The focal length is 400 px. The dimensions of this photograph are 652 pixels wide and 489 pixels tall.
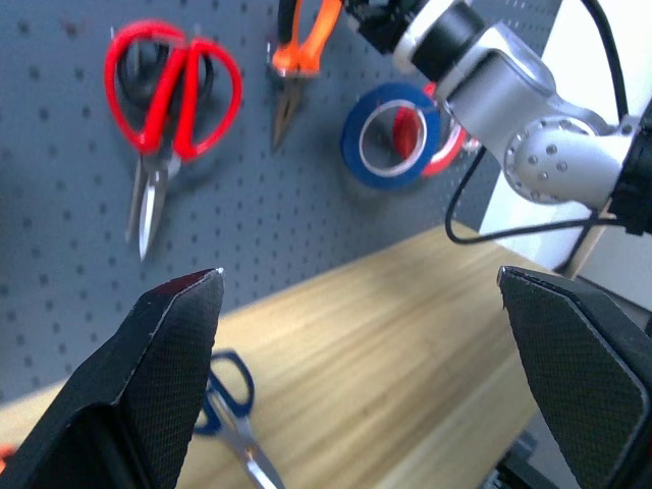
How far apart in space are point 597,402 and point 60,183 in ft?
1.03

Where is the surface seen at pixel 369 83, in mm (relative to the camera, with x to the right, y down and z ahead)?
(48, -172, 418)

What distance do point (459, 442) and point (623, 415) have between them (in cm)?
34.3

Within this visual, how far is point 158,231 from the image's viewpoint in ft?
1.11

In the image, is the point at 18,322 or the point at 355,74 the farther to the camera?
the point at 355,74

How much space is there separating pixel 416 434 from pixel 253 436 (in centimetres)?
14.6

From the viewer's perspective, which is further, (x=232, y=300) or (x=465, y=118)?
(x=232, y=300)

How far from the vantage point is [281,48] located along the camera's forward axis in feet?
1.03

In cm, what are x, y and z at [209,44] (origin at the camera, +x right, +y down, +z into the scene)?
(-7.6, -13.4, 26.3)

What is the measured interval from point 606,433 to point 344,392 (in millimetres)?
341

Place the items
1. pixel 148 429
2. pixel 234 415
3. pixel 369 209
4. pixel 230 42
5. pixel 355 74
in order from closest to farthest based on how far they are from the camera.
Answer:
pixel 148 429 → pixel 230 42 → pixel 234 415 → pixel 355 74 → pixel 369 209

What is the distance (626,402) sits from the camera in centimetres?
6.0

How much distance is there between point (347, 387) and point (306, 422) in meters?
0.06

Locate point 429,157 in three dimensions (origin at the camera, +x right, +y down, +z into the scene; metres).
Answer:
(0.122, -0.103, 0.463)

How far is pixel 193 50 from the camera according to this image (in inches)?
10.12

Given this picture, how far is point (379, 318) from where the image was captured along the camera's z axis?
18.94 inches

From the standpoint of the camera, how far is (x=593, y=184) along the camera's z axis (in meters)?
0.24

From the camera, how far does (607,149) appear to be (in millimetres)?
231

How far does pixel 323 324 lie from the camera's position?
1.508 ft

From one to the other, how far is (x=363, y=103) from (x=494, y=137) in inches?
6.95

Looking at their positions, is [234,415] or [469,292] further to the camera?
[469,292]

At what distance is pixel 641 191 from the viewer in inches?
9.09

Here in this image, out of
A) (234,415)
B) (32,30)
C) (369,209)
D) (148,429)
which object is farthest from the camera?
(369,209)
